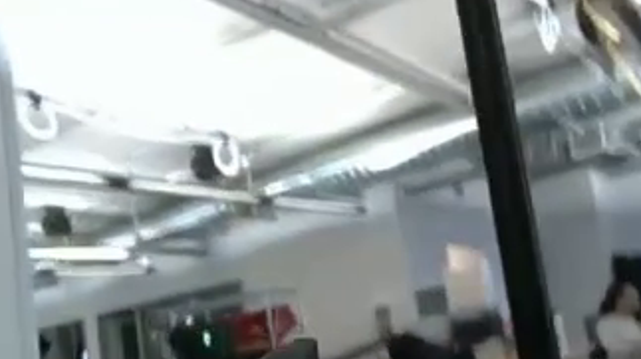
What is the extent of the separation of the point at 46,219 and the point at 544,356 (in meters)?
4.140

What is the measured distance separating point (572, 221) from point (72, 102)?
2607 mm

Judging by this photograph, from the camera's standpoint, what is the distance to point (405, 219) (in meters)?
3.820

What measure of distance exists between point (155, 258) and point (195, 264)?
10.41 inches

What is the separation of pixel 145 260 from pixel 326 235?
1159 millimetres

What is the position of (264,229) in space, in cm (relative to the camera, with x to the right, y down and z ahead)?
(-32.3, 31.4, 405.6)

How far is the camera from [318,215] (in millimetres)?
3987

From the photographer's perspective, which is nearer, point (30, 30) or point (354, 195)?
point (30, 30)

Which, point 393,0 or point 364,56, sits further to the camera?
point 364,56

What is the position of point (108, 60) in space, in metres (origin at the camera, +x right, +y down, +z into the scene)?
(-0.893, -0.502, 3.037)

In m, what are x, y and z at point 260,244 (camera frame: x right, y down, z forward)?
(-0.346, 0.409, 4.026)

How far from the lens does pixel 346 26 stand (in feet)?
9.298

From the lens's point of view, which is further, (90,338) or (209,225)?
(209,225)

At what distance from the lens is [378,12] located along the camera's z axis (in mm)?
2763

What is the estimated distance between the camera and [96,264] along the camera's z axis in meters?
4.247

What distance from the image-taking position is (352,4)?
8.854ft

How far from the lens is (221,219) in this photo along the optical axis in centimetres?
412.4

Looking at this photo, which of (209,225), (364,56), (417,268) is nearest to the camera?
(364,56)

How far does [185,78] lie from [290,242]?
3.999 feet

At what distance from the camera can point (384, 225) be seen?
385.0 centimetres

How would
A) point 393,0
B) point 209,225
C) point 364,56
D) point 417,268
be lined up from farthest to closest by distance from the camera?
point 209,225, point 417,268, point 364,56, point 393,0

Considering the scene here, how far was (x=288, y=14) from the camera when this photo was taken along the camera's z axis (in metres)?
2.648

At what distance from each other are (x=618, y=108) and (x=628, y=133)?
148 millimetres
